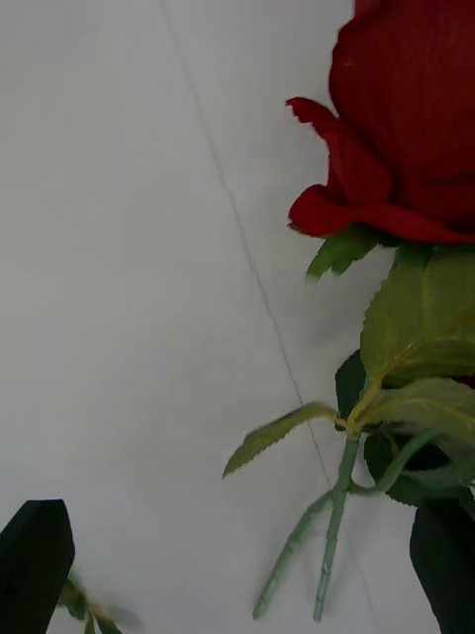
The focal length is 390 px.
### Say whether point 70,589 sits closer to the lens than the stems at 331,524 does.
no

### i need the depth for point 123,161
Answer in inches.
8.0 in

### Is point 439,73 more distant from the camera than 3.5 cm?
yes

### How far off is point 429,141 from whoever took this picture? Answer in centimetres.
9.4 cm

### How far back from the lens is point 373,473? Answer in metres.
0.185 m

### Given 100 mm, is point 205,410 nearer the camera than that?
no

